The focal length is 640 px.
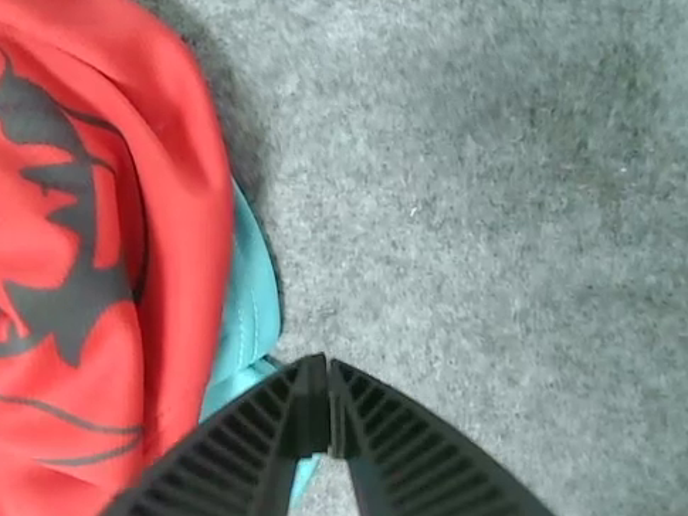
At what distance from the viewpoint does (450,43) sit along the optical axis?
0.716ft

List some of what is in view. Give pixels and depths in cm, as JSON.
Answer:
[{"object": "red shirt", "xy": [44, 247], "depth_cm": 16.6}]

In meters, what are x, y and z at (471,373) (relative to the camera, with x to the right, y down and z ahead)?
(0.047, 0.042, 0.231)

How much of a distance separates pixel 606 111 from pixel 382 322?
0.350 ft

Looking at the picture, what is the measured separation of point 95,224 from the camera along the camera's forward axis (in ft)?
0.579

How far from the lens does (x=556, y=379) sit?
0.229m

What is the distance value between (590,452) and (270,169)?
15.5 cm

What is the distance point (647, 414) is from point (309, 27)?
18.2 cm

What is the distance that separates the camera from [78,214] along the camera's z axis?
174 mm

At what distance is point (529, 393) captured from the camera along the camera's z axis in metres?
0.231

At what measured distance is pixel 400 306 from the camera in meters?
0.230

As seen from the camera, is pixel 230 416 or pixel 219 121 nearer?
pixel 230 416

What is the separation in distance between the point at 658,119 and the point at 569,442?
11.9 centimetres

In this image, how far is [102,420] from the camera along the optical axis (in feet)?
0.594

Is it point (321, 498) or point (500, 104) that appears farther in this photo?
point (321, 498)

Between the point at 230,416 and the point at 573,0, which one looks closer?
the point at 230,416

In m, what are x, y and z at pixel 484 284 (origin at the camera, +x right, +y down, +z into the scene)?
(0.050, 0.009, 0.227)

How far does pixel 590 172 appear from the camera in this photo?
0.219 meters
